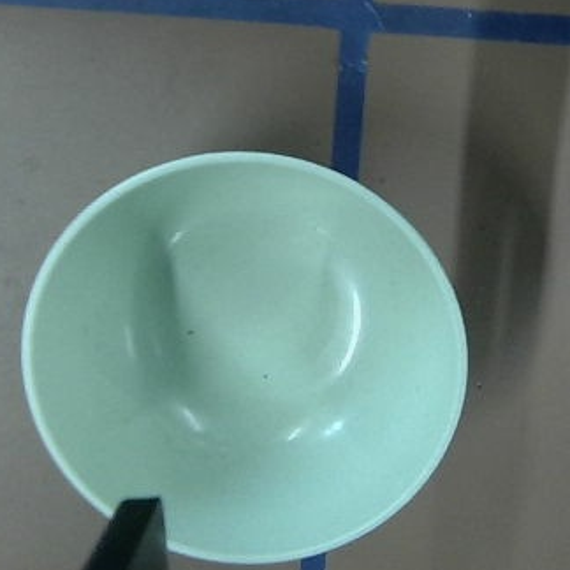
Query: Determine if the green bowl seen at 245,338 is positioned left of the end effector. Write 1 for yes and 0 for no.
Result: 1
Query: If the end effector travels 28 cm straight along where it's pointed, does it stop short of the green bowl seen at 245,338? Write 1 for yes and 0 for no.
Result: 0
